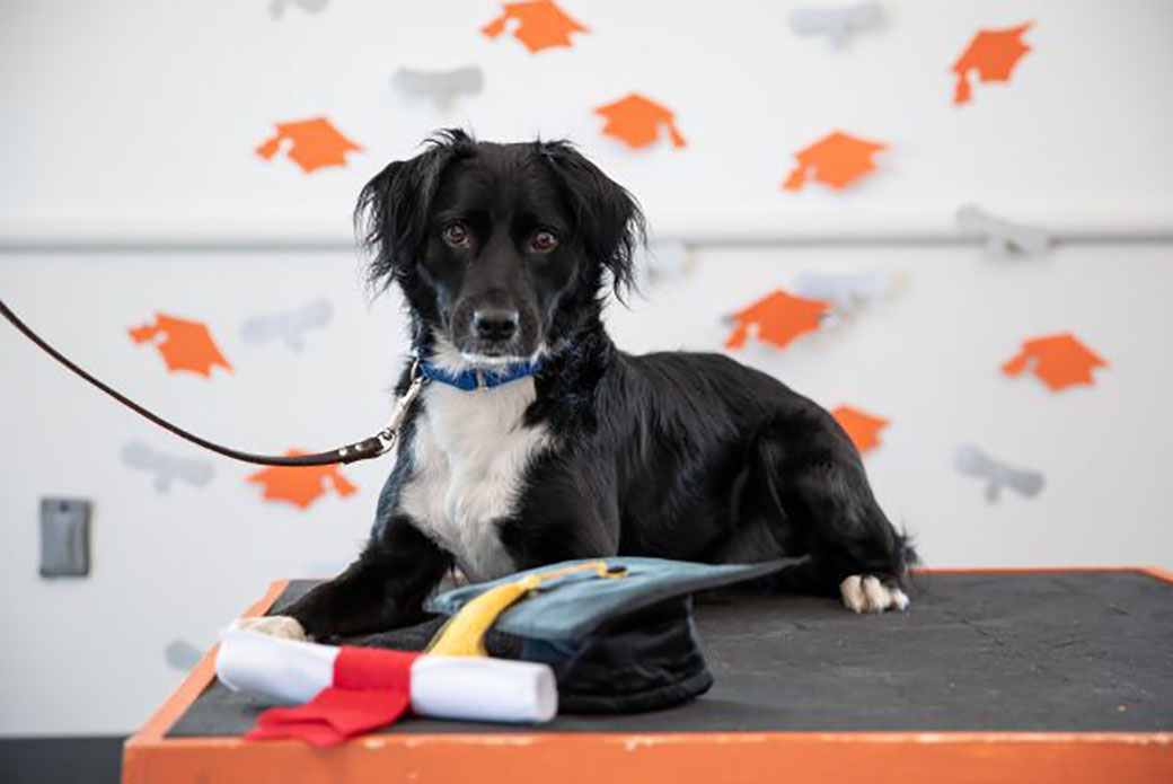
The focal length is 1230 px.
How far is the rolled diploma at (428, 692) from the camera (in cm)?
123.4
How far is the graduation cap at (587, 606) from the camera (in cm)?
128.0
